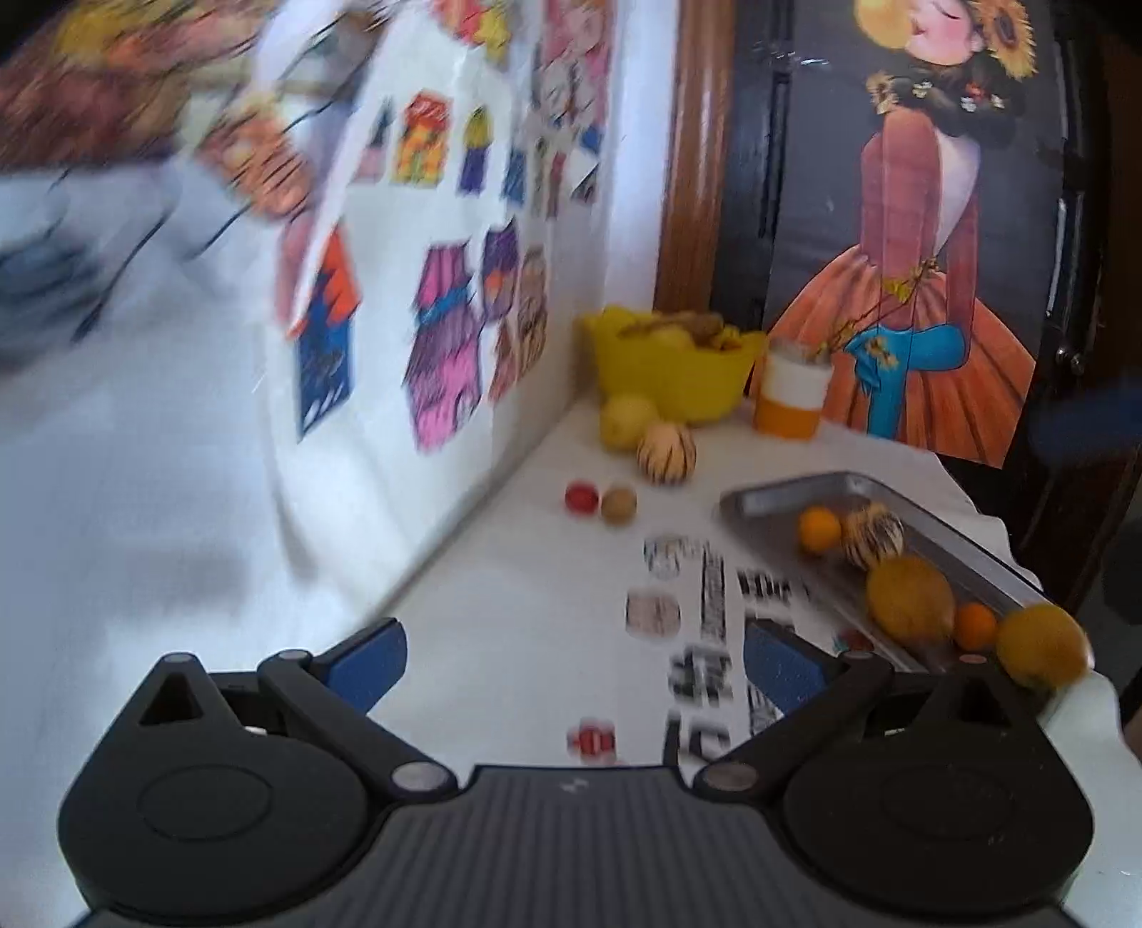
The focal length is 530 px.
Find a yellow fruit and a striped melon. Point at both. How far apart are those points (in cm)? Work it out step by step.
Yellow fruit: at (627, 422), depth ≈ 47.9 cm
Striped melon: at (665, 453), depth ≈ 43.6 cm
Offset across the image ≈ 4.2 cm
Depth offset = 47.9 − 43.6 = 4.3 cm
Distance = √(offset across the image² + depth offset²) = √(4.2² + 4.3²) = 6.0 cm
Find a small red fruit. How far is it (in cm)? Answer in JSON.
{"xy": [580, 497], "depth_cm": 39.3}
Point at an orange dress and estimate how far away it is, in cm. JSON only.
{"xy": [921, 300], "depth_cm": 76.4}
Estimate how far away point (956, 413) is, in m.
0.835
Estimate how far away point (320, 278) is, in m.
0.173
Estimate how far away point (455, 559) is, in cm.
32.5
